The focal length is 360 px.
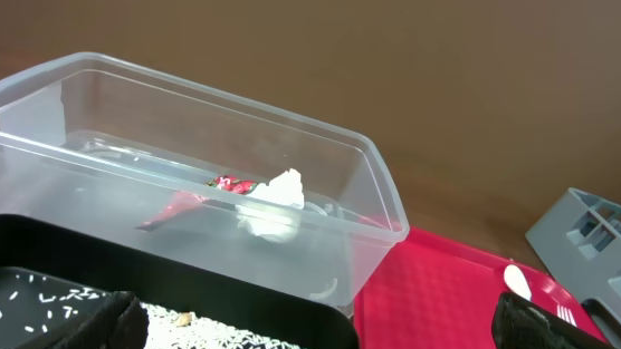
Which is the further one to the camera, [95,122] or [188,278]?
[95,122]

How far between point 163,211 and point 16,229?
4.00 inches

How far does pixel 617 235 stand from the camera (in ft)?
1.41

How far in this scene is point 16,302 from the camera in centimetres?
23.7

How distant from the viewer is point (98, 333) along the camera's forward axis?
0.08 meters

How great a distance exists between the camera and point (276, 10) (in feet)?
1.73

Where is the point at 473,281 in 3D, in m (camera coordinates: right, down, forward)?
(0.195, 0.128, 0.424)

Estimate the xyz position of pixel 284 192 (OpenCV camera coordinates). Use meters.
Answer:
(-0.025, 0.017, 0.346)

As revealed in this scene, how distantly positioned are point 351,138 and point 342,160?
2.9 centimetres

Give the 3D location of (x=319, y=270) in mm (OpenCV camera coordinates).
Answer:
(7, 74, 279)

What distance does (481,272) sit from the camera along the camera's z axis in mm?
446

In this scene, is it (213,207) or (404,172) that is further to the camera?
(404,172)

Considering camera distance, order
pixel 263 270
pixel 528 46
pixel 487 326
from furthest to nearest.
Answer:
pixel 528 46 → pixel 487 326 → pixel 263 270

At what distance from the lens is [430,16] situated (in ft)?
1.73

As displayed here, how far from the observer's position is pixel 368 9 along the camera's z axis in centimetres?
52.4

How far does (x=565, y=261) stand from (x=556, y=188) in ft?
0.77

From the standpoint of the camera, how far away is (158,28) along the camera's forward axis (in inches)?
21.24

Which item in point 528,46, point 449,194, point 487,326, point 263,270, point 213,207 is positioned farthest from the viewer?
point 449,194

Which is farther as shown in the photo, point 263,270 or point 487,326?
point 487,326

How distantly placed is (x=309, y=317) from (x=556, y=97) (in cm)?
56.4

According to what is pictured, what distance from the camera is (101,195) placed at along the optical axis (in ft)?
0.80

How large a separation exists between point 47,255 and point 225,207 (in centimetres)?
13.2

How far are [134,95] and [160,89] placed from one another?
28mm
